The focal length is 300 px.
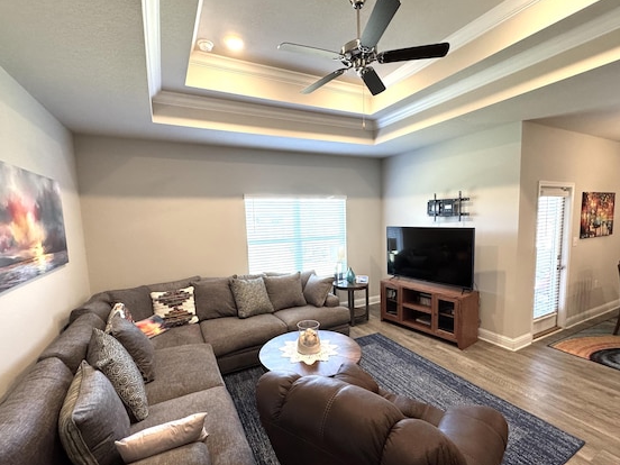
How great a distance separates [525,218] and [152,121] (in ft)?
13.4

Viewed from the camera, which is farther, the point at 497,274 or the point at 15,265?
the point at 497,274

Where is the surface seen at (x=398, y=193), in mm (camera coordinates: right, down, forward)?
(1448, -622, 4879)

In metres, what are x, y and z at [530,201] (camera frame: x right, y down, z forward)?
(2.50, -0.34, 3.35)

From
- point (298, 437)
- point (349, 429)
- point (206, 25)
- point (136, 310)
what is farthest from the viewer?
point (136, 310)

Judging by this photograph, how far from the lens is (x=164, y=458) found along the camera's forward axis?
1.18 metres

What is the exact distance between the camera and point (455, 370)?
2950mm

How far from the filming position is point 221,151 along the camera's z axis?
13.2ft

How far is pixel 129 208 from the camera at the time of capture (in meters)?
3.58

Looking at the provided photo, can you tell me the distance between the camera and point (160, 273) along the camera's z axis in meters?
3.72

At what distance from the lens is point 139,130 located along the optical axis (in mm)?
3257

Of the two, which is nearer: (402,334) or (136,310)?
(136,310)

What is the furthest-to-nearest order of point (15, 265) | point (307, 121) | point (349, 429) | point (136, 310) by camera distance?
point (307, 121) → point (136, 310) → point (15, 265) → point (349, 429)

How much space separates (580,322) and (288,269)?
13.8 feet

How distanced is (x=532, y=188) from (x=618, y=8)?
1.85m

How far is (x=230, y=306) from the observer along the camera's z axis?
340 centimetres

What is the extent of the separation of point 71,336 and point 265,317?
5.79 ft

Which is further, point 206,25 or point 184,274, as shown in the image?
point 184,274

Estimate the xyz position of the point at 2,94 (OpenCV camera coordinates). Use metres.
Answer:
(-1.83, -0.82, 1.85)

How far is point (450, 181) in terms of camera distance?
3975 mm

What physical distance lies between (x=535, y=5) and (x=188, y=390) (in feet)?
11.5

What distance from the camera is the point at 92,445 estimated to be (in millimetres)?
1182

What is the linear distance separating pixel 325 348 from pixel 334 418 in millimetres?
1530
